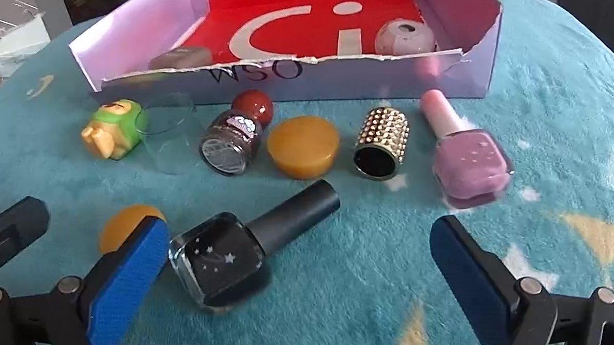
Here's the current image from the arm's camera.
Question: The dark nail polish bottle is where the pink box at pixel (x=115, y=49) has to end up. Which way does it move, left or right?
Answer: right

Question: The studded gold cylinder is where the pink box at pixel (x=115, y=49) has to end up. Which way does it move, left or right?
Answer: right

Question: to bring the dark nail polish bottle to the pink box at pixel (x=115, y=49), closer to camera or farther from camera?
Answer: farther

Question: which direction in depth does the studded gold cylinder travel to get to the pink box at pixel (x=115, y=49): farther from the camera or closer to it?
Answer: farther

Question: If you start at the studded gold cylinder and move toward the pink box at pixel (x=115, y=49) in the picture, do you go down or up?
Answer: up

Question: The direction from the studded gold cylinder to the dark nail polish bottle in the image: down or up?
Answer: down

